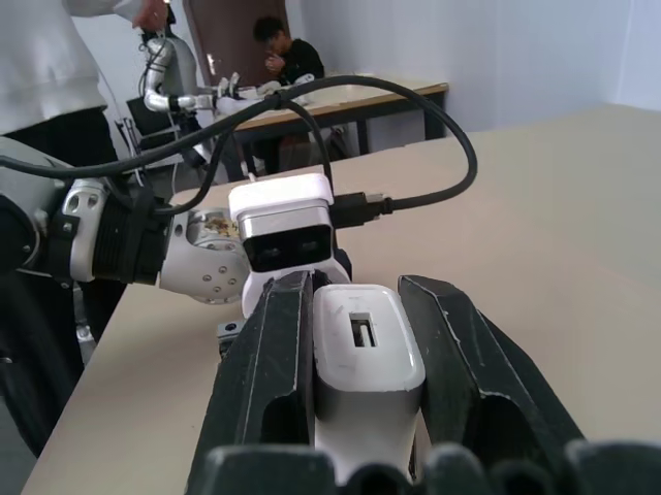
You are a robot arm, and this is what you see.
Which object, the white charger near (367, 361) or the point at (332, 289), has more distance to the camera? That would be the point at (332, 289).
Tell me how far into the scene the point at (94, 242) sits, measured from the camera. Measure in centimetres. Depth: 24.3 cm.
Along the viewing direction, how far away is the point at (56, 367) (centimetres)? Maybe 93.7 cm.
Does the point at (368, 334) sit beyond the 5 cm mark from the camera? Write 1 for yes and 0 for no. 1
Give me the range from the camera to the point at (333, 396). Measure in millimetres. 76 mm or so.
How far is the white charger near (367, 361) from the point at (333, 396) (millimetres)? I get 10 mm.
